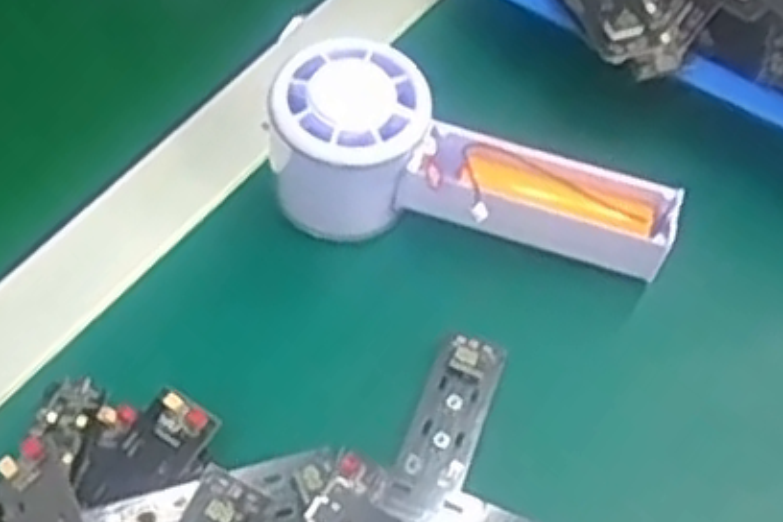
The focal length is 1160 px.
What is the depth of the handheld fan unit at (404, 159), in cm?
42.6
